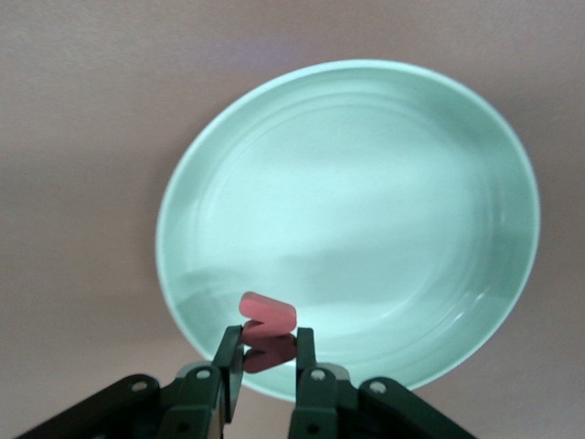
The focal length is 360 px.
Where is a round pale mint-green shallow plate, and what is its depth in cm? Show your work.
Position in the image: (360, 192)
Endpoints: (168, 185), (535, 252)
Size in pixels = √((535 - 168)² + (252 - 185)²) = 373 px
Actual size ≈ 19.0 cm
Depth = focal length × actual size / size in pixels = 360 × 19.0 / 373 = 18.3 cm
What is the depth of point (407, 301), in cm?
22.1
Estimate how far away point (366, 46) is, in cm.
17.1
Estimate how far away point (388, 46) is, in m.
0.171
